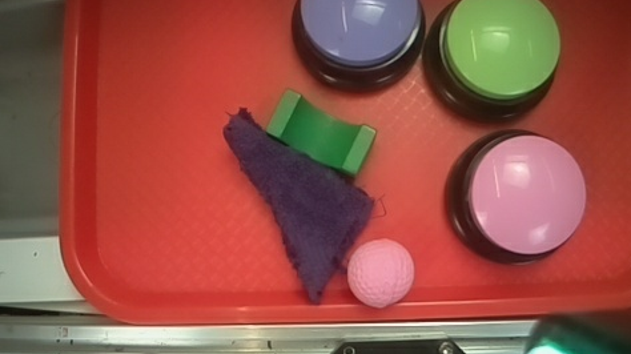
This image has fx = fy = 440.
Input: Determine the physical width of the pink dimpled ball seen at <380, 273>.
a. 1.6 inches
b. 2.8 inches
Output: a. 1.6 inches
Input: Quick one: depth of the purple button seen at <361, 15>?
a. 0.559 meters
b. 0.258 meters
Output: b. 0.258 meters
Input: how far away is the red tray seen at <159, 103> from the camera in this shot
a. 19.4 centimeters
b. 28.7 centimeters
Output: b. 28.7 centimeters
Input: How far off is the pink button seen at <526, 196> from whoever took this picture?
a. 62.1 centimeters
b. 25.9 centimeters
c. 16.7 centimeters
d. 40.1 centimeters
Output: b. 25.9 centimeters
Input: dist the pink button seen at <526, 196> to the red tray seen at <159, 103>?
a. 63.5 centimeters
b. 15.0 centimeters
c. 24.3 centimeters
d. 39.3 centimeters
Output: c. 24.3 centimeters
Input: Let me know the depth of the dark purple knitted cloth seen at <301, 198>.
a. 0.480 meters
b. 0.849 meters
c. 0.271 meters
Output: c. 0.271 meters
